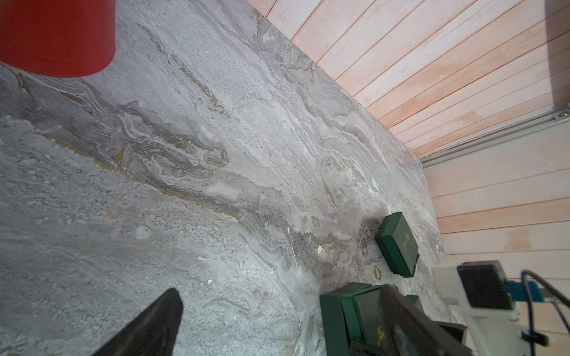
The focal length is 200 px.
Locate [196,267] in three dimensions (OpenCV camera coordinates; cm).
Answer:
(-7.4, 7.2, 17.9)

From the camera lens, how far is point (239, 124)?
25.4 cm

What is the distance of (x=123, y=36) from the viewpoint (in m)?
0.195

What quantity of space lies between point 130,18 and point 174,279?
0.802 feet

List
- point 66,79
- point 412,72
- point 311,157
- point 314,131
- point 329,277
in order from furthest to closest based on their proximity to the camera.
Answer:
point 412,72
point 314,131
point 311,157
point 329,277
point 66,79

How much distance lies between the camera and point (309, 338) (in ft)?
0.761

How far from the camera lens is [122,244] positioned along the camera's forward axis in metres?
0.152

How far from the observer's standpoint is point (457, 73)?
47.4 centimetres

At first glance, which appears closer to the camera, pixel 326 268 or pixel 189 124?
pixel 189 124

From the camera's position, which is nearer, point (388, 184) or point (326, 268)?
point (326, 268)

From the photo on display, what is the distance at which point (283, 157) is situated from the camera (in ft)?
0.944

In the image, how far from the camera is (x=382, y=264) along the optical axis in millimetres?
378

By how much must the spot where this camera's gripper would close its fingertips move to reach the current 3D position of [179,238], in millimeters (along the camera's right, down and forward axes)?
(-89, -4, 82)

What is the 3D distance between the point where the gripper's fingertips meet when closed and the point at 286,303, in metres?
0.152

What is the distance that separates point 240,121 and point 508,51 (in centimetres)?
60.3

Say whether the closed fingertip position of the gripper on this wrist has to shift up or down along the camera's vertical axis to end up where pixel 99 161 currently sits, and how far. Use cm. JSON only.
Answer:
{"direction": "up", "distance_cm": 6.6}

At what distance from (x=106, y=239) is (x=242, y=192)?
0.122 m

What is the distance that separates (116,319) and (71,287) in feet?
0.114

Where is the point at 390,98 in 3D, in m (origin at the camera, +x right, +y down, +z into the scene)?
(0.296, -0.208, 0.531)

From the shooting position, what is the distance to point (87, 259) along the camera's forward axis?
0.138 metres

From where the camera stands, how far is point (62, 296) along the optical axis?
0.415 feet

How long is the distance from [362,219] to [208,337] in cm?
30.3

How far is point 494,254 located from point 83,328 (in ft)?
2.996

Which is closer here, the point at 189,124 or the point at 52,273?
the point at 52,273

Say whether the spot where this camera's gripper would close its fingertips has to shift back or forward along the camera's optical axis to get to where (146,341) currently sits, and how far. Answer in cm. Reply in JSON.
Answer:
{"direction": "back", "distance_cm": 2.5}

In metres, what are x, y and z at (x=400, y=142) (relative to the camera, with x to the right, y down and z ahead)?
(0.396, -0.121, 0.653)

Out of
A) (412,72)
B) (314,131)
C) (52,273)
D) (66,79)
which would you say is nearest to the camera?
(52,273)
